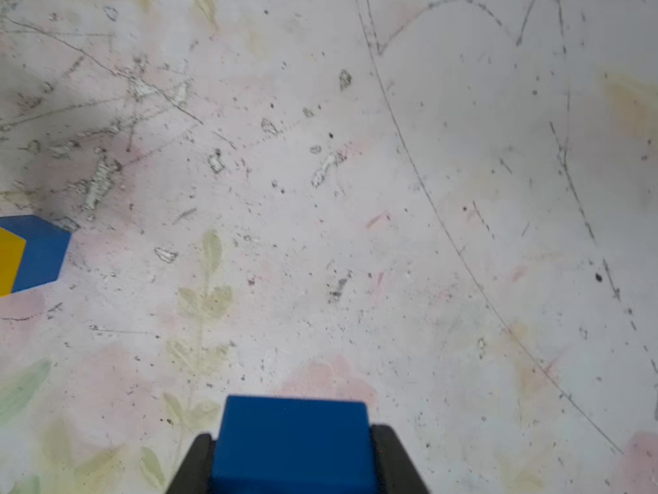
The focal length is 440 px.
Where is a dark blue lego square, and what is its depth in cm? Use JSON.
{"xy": [46, 238], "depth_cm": 26.8}
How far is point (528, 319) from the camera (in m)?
0.236
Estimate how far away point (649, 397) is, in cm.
22.6
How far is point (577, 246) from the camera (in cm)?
23.0
